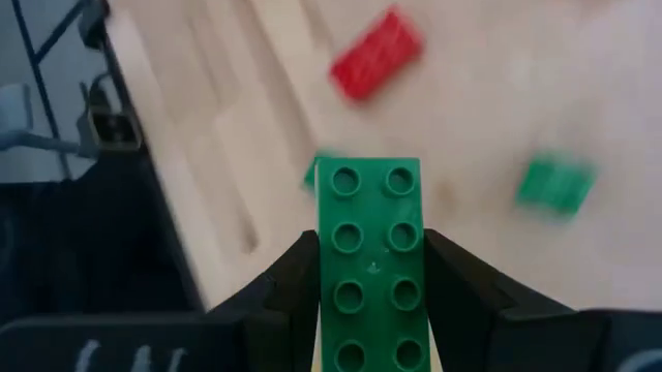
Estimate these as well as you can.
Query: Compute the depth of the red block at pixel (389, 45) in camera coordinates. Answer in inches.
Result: About 8.8 inches.
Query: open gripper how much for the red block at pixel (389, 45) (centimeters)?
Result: About 3.2 centimeters.
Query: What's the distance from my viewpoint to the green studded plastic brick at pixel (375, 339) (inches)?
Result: About 3.7 inches.
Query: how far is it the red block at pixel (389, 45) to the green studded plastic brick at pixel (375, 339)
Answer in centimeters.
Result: About 19.1 centimeters.
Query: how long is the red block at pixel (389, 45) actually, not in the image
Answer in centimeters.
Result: About 6.0 centimeters.
